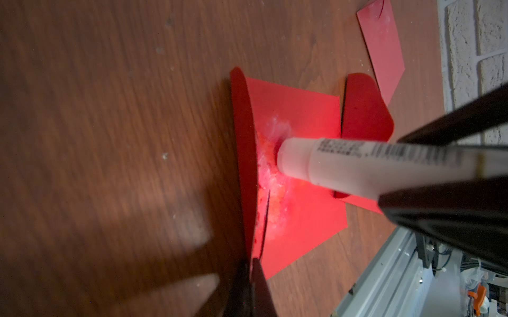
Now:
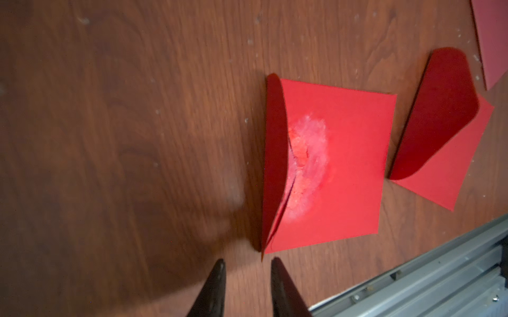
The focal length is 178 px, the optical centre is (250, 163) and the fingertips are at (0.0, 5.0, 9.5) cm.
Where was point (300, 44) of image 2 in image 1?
[229, 60]
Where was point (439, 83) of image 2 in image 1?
[358, 104]
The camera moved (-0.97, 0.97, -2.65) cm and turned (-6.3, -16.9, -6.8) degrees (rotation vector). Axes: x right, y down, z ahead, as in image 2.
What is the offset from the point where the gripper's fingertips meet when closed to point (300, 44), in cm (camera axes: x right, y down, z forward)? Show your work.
Match in image 1: (229, 60)
Lens distortion: small, but non-square pixels can throw off triangulation
Estimated depth ≈ 11.5 cm
Right of the camera ≈ 3.3 cm
Down from the camera ≈ -7.2 cm
From the fingertips = (right, down, depth) - fingertips = (3.3, -7.2, 11.5) - (0.0, 5.0, 9.5) = (3.3, -12.2, 2.0) cm
Between the fingers? no
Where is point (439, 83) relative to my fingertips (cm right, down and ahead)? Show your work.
Match in image 1: (358, 104)
Lens distortion: small
Corrected for the turn = (358, 104) rotated by (6.3, 16.9, 6.8) degrees = (468, 82)
Shift in x = 468 - 439 = 29 px
Pixels from centre = 468 - 250 = 218 px
Depth = (focal length × move right - pixels from centre × move ahead) / shift = (178 × (-0.97) - 218 × (-2.65)) / 29 = (-172.66 - (-577.7)) / 29 = 405.04 / 29 = 14.0 cm
Right of the camera ≈ 14.9 cm
Down from the camera ≈ -5.9 cm
From the fingertips = (right, down, depth) - fingertips = (14.9, -5.9, 14.0) - (0.0, 5.0, 9.5) = (14.9, -10.9, 4.5) cm
Between the fingers? no
